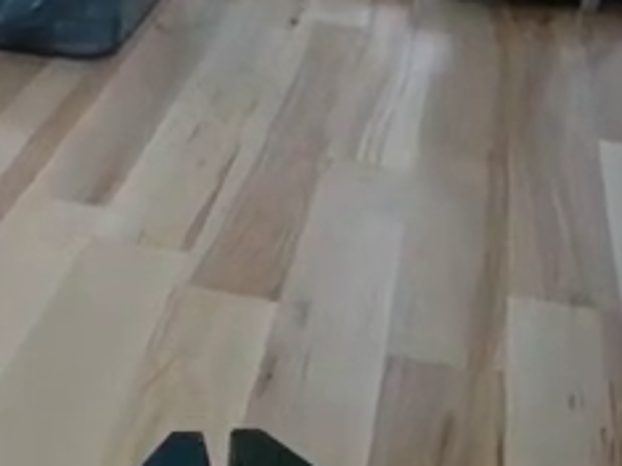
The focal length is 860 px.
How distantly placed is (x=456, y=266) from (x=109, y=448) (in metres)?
0.175

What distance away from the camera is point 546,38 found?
0.593 m

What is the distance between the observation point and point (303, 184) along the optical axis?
1.408 feet

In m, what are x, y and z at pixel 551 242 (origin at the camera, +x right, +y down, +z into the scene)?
(0.104, 0.005, 0.407)

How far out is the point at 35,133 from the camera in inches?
17.60

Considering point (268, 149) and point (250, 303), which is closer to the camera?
point (250, 303)

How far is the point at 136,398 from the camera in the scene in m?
0.300

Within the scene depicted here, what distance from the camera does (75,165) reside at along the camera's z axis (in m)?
0.425

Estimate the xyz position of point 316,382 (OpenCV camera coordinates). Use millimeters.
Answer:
(1, 55, 317)

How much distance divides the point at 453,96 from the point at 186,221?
0.194 m

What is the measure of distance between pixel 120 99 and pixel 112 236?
133mm

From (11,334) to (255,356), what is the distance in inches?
3.76

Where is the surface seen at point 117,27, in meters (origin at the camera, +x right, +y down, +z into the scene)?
(-0.117, -0.124, 0.520)

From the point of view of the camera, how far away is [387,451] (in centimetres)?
29.5

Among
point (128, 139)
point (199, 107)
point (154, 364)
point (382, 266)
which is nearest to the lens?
point (154, 364)

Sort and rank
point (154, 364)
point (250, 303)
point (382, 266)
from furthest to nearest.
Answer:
1. point (382, 266)
2. point (250, 303)
3. point (154, 364)

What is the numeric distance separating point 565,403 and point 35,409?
18.9cm

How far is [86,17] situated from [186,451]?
1.515 feet

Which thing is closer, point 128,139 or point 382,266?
point 382,266

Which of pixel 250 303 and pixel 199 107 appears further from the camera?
pixel 199 107

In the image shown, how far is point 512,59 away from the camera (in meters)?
0.564

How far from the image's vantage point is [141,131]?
1.504ft

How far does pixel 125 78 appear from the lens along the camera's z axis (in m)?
0.507
